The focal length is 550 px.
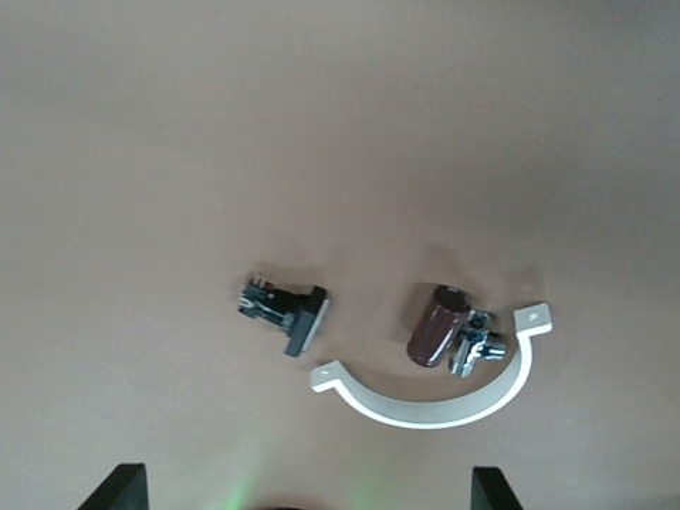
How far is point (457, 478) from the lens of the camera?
549 millimetres

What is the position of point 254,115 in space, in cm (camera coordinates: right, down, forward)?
(-5.3, -8.6, 35.0)

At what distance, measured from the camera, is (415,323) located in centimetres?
43.6

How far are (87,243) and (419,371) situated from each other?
28.5 cm

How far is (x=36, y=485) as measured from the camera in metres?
0.621

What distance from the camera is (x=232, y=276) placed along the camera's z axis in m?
0.423

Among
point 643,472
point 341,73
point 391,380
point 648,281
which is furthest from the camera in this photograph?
point 643,472

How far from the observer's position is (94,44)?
1.091 ft

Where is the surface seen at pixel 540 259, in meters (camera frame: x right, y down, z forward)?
(0.143, 0.003, 0.392)

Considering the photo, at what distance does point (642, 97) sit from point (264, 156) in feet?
0.758

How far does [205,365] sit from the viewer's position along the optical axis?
48.3 cm

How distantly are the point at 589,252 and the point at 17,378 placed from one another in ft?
1.678

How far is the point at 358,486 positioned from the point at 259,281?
284mm

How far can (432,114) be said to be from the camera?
340 millimetres

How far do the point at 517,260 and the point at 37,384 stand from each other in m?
0.449

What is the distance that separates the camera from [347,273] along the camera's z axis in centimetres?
41.3

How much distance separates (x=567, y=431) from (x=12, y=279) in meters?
0.498

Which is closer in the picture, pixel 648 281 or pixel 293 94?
pixel 293 94

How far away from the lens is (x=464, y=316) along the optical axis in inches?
15.60

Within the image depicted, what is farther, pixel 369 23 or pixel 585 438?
pixel 585 438

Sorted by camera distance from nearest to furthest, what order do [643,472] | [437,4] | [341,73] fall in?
[437,4]
[341,73]
[643,472]

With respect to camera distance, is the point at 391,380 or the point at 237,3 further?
the point at 391,380

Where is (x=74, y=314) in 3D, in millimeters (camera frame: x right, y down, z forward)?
(-223, 50, 459)
